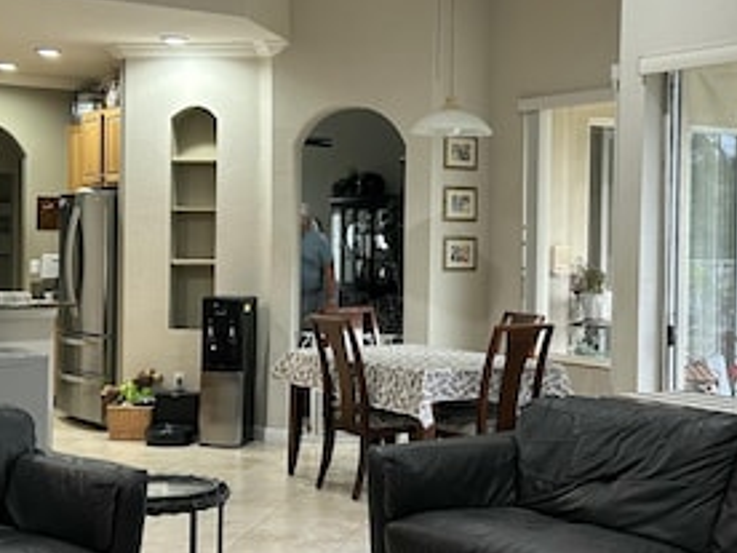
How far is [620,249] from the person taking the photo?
5.68 meters

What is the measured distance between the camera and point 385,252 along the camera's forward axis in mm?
10732

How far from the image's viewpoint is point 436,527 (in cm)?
387

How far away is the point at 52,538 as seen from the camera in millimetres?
3724

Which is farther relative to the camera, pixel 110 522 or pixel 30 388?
pixel 30 388

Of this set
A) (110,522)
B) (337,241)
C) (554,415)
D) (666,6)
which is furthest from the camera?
(337,241)

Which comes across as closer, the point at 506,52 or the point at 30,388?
the point at 30,388

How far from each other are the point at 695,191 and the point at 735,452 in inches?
74.9

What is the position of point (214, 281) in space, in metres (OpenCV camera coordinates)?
(-1.07, 0.04, 8.51)

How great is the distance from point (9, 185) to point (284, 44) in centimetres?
454

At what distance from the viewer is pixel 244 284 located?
8339mm

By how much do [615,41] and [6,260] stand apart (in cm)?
657

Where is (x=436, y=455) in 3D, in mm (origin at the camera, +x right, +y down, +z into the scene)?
(231, 605, 4128)

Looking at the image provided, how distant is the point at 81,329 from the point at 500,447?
5304mm

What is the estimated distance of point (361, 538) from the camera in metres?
5.57

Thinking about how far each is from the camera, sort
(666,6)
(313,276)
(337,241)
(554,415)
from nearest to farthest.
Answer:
(554,415), (666,6), (313,276), (337,241)

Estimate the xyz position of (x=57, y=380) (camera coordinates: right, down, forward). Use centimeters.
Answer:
(-237, 79, 931)

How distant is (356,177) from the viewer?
10886mm

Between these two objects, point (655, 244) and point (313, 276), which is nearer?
point (655, 244)

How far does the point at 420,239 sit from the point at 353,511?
2.29m

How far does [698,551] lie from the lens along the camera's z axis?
12.1 feet

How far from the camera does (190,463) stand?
7510 millimetres

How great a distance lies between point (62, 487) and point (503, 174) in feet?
15.5
